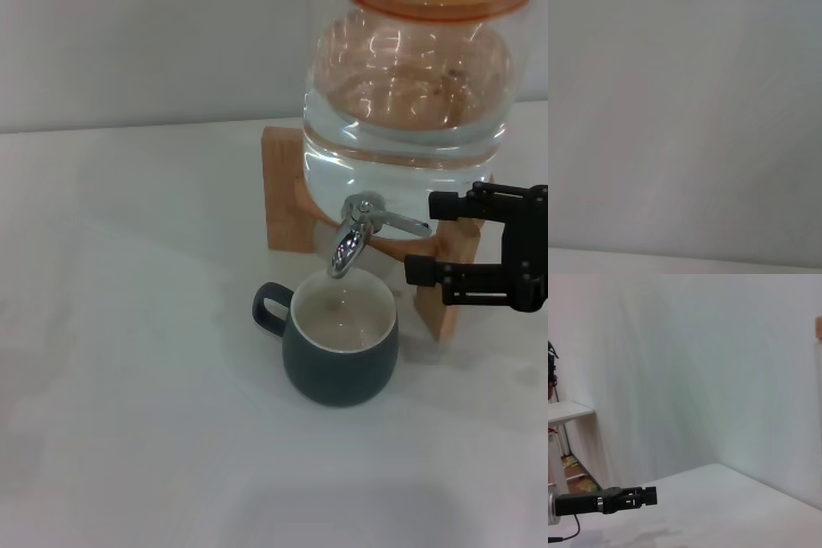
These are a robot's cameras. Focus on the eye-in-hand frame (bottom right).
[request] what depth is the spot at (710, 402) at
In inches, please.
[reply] about 35.1 inches
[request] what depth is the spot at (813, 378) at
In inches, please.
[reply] about 23.4 inches
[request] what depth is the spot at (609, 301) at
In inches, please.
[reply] about 54.3 inches
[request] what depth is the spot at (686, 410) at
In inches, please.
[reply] about 40.1 inches
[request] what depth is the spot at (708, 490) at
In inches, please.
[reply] about 30.2 inches
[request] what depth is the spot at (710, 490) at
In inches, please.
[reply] about 30.1 inches
